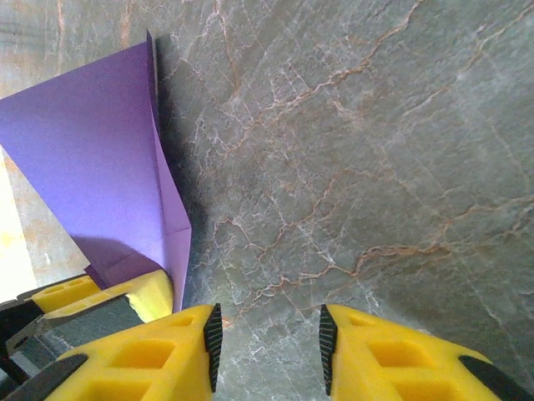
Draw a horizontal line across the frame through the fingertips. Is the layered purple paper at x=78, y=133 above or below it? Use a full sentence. The layered purple paper at x=78, y=133 appears above the fingertips in the frame.
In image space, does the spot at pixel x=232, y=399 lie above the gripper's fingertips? No.
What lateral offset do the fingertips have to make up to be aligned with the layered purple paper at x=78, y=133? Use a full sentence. To line the gripper up with the layered purple paper, it needs to move 0.100 m to the left.
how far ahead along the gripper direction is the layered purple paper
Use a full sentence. Measured along the approach axis, the fingertips are short of the layered purple paper by 0.097 m.
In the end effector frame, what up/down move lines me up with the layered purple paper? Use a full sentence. The vertical component of the layered purple paper's offset from the gripper axis, in the wrist image, is 0.029 m up.
